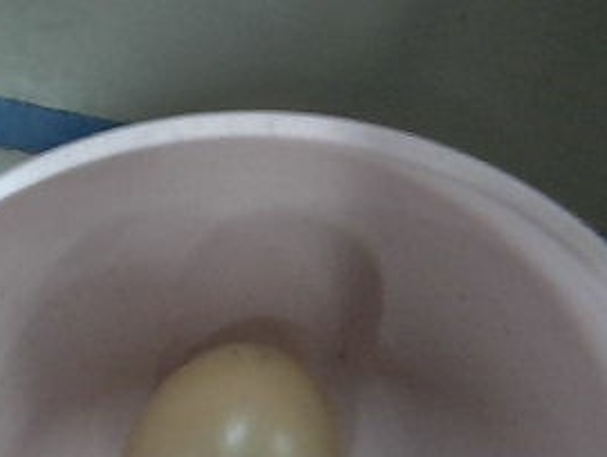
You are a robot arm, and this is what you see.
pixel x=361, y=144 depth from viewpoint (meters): 0.141
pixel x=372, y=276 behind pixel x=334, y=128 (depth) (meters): 0.062
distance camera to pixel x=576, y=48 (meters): 0.214
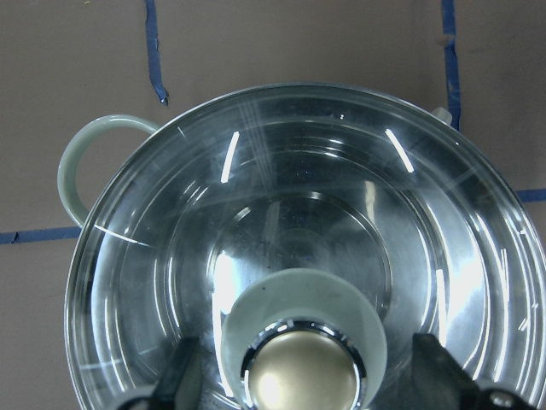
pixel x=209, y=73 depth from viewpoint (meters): 0.325
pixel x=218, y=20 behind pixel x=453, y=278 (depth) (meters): 0.088
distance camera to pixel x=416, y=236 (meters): 0.254
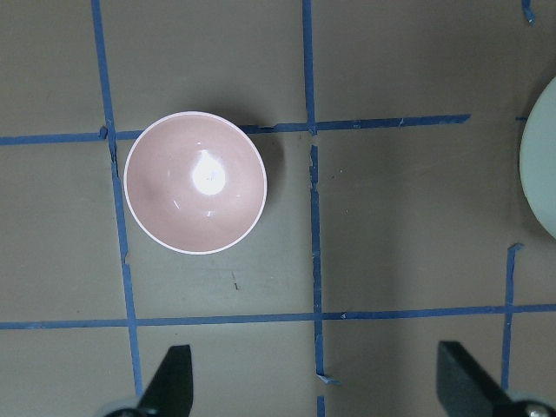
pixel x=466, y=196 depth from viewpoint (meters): 0.483
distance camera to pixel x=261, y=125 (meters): 0.474
